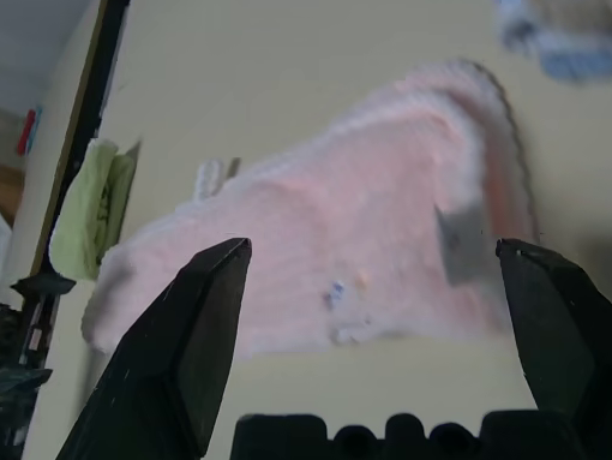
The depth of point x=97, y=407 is 0.071 m.
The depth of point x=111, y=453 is 0.066 m.
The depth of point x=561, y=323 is 0.087 m.
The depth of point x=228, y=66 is 0.417 m.
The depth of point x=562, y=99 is 0.153 m.
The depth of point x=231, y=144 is 0.365 m.
